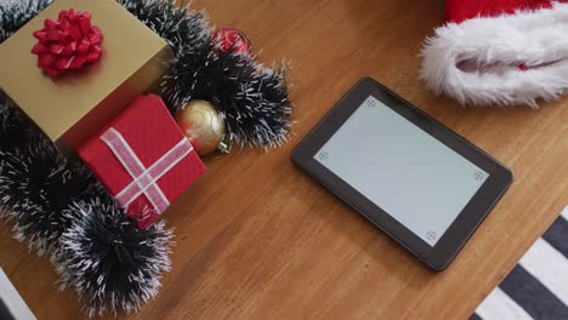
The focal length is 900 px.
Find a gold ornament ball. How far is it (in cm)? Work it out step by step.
Location: (202, 126)
Endpoints: (189, 102), (214, 150)
Size in the image = √((214 − 189)² + (150 − 102)²) = 54 px
True size ≈ 5.3 cm
Distance from the camera = focal length × true size / size in the image = 900 × 5.3 / 54 = 88.3 cm
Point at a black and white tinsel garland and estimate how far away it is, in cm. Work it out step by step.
Location: (112, 256)
Endpoints: (63, 215), (157, 293)
Size in the image = √((157 − 63)² + (293 − 215)²) = 122 px
True size ≈ 11.2 cm
Distance from the camera = focal length × true size / size in the image = 900 × 11.2 / 122 = 82.6 cm
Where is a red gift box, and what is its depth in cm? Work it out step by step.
Location: (143, 159)
Endpoints: (129, 106), (158, 215)
Size in the image = √((158 − 129)² + (215 − 106)²) = 113 px
True size ≈ 10.6 cm
Distance from the camera = focal length × true size / size in the image = 900 × 10.6 / 113 = 84.4 cm
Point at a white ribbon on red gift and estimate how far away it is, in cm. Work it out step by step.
Location: (142, 172)
Endpoints: (102, 135), (169, 200)
Size in the image = √((169 − 102)² + (200 − 135)²) = 93 px
True size ≈ 8.7 cm
Distance from the camera = focal length × true size / size in the image = 900 × 8.7 / 93 = 84.2 cm
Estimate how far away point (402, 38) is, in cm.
93.8
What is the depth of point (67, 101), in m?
0.831
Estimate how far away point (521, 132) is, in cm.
89.3
